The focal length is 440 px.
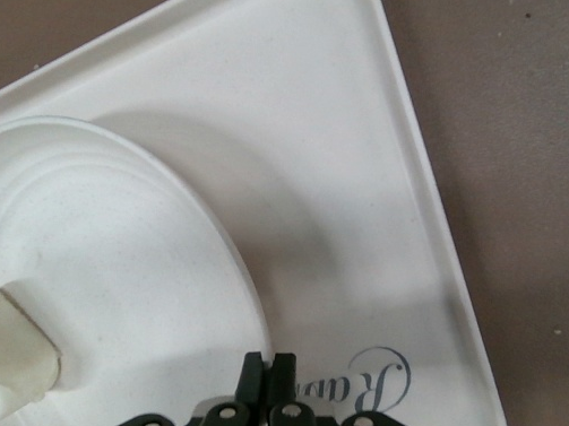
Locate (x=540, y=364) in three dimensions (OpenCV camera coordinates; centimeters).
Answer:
(9.4, 5.6, 15.5)

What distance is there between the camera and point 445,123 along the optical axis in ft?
0.52

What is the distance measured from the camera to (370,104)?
0.17m

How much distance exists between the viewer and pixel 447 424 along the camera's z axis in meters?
0.17

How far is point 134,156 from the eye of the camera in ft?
0.55

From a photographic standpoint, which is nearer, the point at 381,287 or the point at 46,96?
the point at 381,287

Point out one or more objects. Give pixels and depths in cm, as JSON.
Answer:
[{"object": "tray", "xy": [364, 171], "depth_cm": 17.0}, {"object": "plate", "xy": [137, 249], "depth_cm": 18.2}]

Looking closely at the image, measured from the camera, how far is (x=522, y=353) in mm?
157

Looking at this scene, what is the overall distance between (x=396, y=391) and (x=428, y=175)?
8.7 cm

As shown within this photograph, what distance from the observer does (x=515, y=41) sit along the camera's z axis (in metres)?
0.15

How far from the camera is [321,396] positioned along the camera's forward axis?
18.3cm

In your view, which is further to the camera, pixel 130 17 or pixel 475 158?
pixel 130 17

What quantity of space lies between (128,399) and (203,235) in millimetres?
92

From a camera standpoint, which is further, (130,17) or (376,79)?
(130,17)

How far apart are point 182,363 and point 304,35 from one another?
0.470ft

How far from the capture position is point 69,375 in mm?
211

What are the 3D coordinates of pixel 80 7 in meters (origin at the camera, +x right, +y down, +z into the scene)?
(-0.096, -0.098, 0.210)

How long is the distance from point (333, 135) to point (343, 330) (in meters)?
0.08
